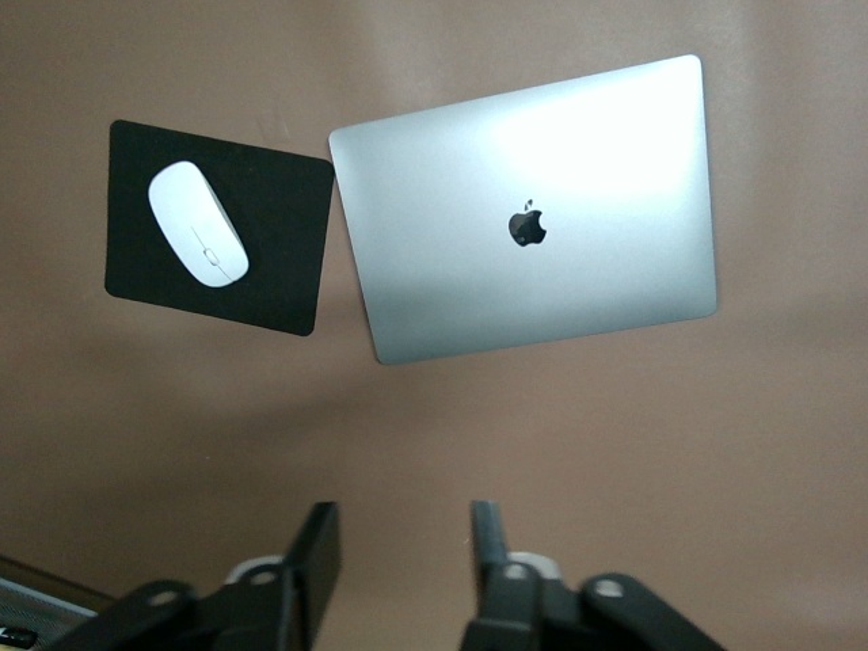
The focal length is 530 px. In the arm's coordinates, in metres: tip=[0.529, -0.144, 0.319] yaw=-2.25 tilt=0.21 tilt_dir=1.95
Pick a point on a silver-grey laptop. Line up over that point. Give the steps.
Silver-grey laptop: pixel (532, 216)
Where the gripper would land: (462, 306)
Error right in the image ≈ 0.059 m
Error up in the image ≈ 0.078 m
Image right, in the arm's axes = (cos(yaw), sin(yaw)) = (cos(-2.25), sin(-2.25)) = (-0.628, -0.778)
Image up, in the arm's axes = (-sin(yaw), cos(yaw)) = (0.778, -0.628)
Move = error right × image right + error up × image up = 0.059 × (-0.628, -0.778) + 0.078 × (0.778, -0.628) = (0.024, -0.095) m
New position = tip + move = (0.529, -0.144) + (0.024, -0.095) = (0.553, -0.239) m
Length of the move = √(0.024² + (-0.095)²) = 0.098 m
Lined up to begin with (within 0.02 m)? 0.098 ≥ 0.02, so no
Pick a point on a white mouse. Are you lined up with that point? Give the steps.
White mouse: pixel (194, 223)
Where the gripper would land: (462, 306)
Error right in the image ≈ -0.231 m
Error up in the image ≈ 0.077 m
Image right, in the arm's axes = (cos(yaw), sin(yaw)) = (cos(-2.25), sin(-2.25)) = (-0.628, -0.778)
Image up, in the arm's axes = (-sin(yaw), cos(yaw)) = (0.778, -0.628)
Move = error right × image right + error up × image up = -0.231 × (-0.628, -0.778) + 0.077 × (0.778, -0.628) = (0.205, 0.131) m
New position = tip + move = (0.529, -0.144) + (0.205, 0.131) = (0.734, -0.013) m
Length of the move = √(0.205² + 0.131²) = 0.243 m
Lined up (within 0.02 m)? 0.243 ≥ 0.02, so no
